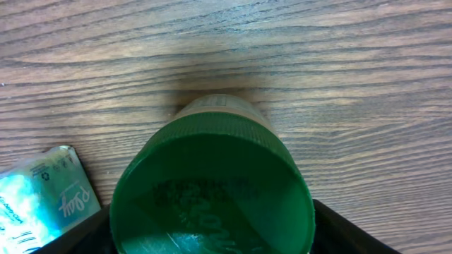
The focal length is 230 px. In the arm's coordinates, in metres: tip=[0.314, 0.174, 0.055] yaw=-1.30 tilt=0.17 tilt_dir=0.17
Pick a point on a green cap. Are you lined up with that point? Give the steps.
Green cap: pixel (212, 197)
Going straight down, the gripper lands at: (223, 209)
Offset right in the picture ≈ -0.003 m
Offset up in the picture ≈ 0.020 m
Picture right, in the arm's axes = (cos(yaw), sin(yaw)) = (cos(-1.30), sin(-1.30)) = (0.267, -0.964)
Picture up, in the arm's axes = (-sin(yaw), cos(yaw)) = (0.964, 0.267)
Move = offset right × picture right + offset up × picture up = -0.003 × (0.267, -0.964) + 0.020 × (0.964, 0.267) = (0.018, 0.008) m
Goal = tip + move = (0.314, 0.174) + (0.018, 0.008) = (0.332, 0.182) m
Distance to move = √(0.018² + 0.008²) = 0.01970 m
Lined up (within 0.02 m)? 0.01970 < 0.02, so yes
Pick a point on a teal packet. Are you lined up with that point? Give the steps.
Teal packet: pixel (49, 201)
Going straight down, the gripper lands at: (223, 209)
Offset right in the picture ≈ -0.092 m
Offset up in the picture ≈ -0.013 m, after correcting for the viewing angle (in raw pixels, the point is above the landing spot)
Picture right, in the arm's axes = (cos(yaw), sin(yaw)) = (cos(-1.30), sin(-1.30)) = (0.267, -0.964)
Picture up, in the arm's axes = (-sin(yaw), cos(yaw)) = (0.964, 0.267)
Move = offset right × picture right + offset up × picture up = -0.092 × (0.267, -0.964) + (-0.013) × (0.964, 0.267) = (-0.037, 0.085) m
Goal = tip + move = (0.314, 0.174) + (-0.037, 0.085) = (0.277, 0.259) m
Distance to move = √((-0.037)² + 0.085²) = 0.093 m
Lined up (within 0.02 m)? 0.093 ≥ 0.02, so no
